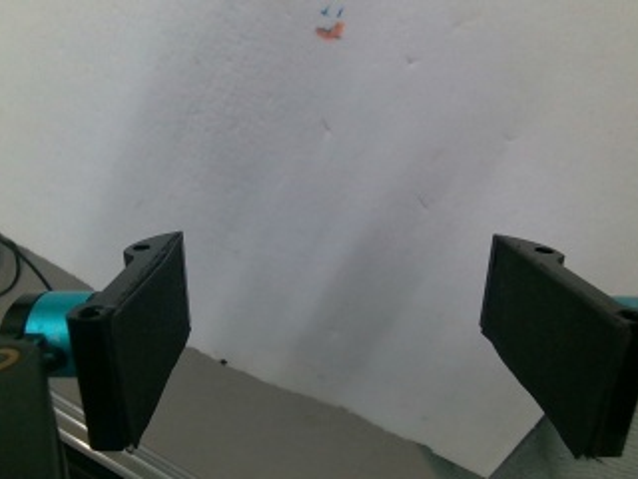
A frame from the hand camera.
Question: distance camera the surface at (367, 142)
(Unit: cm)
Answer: about 16.1 cm

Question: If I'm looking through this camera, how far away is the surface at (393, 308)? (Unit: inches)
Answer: about 6.9 in

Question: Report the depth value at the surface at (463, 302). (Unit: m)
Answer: about 0.173 m

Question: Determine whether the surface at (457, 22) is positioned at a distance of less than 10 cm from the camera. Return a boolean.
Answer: false

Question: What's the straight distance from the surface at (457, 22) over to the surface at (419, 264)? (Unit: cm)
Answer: about 8.6 cm

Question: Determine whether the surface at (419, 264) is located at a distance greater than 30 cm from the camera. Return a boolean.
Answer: false

